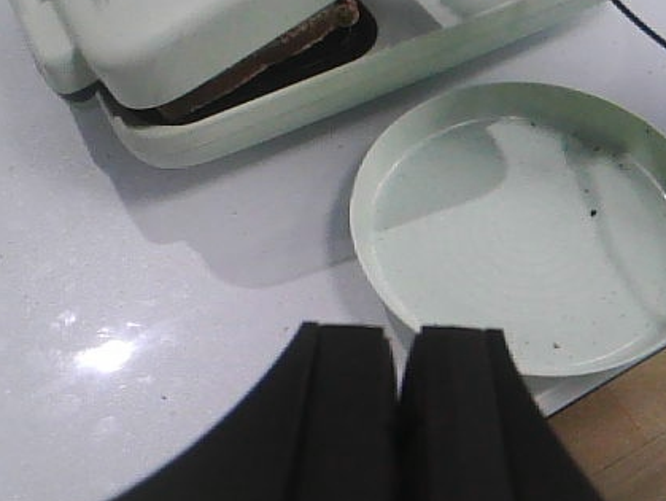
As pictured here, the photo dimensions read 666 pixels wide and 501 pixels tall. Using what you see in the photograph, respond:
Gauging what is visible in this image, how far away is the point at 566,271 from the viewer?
0.385 m

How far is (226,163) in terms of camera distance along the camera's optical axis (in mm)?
448

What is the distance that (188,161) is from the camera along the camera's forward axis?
0.405m

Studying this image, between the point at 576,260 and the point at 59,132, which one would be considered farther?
the point at 59,132

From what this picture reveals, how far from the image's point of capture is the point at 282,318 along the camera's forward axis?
0.389 m

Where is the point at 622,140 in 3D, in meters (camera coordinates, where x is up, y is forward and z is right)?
(0.061, 0.423, 0.162)

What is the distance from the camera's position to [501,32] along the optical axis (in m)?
0.439

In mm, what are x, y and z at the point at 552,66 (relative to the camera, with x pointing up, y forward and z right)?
(116, 475, 138)

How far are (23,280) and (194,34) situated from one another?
0.516 feet

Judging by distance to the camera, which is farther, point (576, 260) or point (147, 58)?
point (576, 260)

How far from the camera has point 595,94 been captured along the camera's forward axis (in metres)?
0.426

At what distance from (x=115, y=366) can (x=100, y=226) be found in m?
0.084

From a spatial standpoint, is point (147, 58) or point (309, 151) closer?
point (147, 58)

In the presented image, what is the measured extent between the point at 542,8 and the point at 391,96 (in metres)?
0.102

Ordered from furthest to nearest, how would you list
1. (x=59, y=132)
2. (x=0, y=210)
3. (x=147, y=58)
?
(x=59, y=132), (x=0, y=210), (x=147, y=58)

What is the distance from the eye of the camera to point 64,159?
457mm

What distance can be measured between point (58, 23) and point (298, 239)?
157 mm

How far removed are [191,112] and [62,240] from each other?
4.01 inches

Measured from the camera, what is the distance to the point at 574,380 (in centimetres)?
35.7

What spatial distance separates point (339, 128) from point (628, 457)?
2.791ft

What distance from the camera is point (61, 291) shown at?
0.408m

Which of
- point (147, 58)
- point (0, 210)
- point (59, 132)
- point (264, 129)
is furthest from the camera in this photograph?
point (59, 132)

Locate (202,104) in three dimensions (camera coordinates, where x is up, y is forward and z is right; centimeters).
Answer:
(7.2, 38.7, -6.4)
